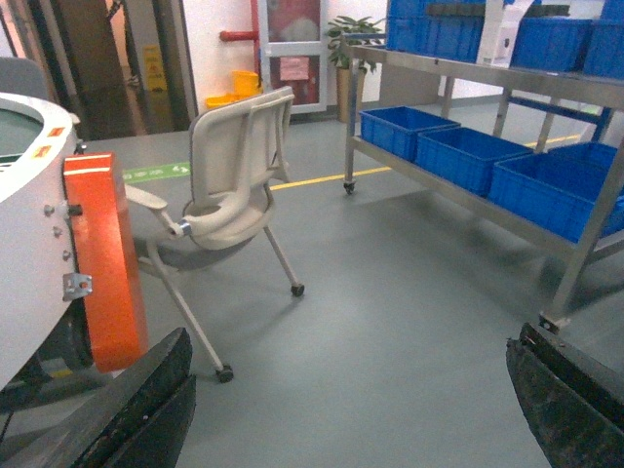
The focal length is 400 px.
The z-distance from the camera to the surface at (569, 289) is 135.0 cm.
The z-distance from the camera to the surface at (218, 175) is 103.6 cm.
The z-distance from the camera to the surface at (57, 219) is 68.6 cm.
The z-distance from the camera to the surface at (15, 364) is 57.9 cm.
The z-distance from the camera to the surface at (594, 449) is 7.3 cm.
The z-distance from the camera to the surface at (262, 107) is 100.1 cm.
